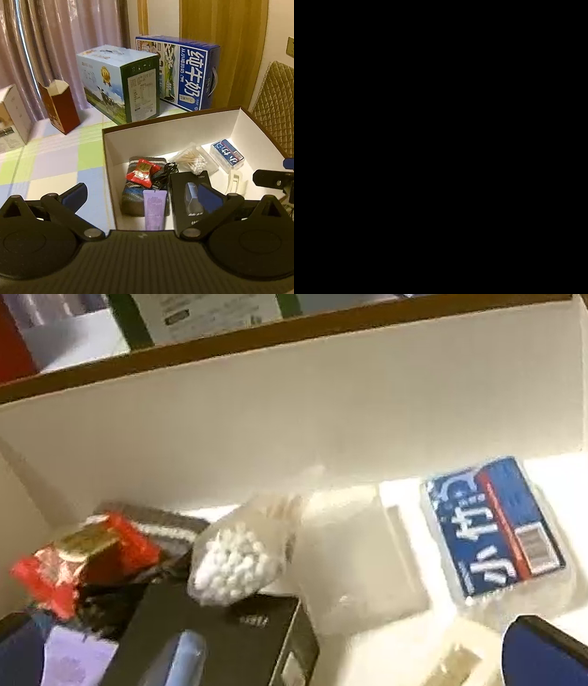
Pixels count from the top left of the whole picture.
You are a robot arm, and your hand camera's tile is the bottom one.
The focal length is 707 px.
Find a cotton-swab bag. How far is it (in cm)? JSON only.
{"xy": [243, 549], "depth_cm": 29.7}
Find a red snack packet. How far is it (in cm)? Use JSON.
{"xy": [84, 559], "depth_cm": 36.0}
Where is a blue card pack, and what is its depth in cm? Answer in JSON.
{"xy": [497, 531], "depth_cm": 31.6}
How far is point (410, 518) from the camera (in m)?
0.38
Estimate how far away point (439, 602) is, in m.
0.33
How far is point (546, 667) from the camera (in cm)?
10.9
